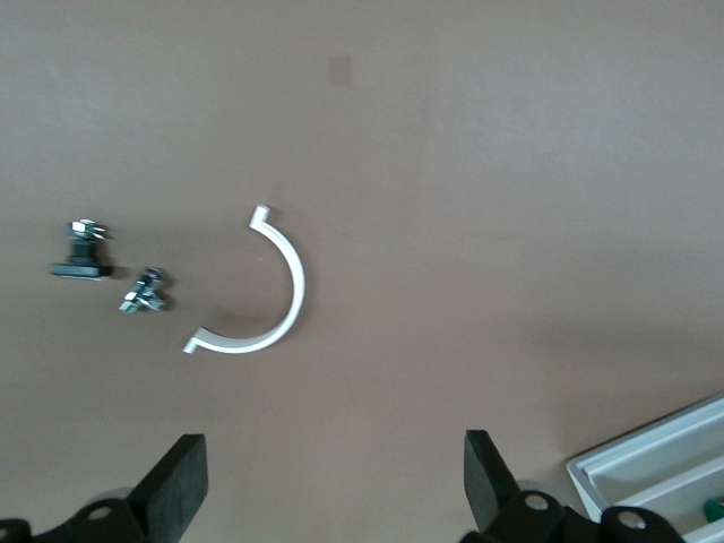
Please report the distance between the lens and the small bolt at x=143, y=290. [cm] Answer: That's 49.3 cm.
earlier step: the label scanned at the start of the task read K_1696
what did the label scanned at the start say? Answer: the label read K_1696.
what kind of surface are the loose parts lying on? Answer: they're on a plain, smooth beige-grey surface.
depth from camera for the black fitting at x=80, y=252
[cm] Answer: Looks like 47.5 cm.
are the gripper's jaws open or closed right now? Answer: the jaws are open, with a wide gap between them.
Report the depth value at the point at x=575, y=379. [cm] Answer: Estimated at 55.6 cm.
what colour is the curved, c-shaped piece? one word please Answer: white
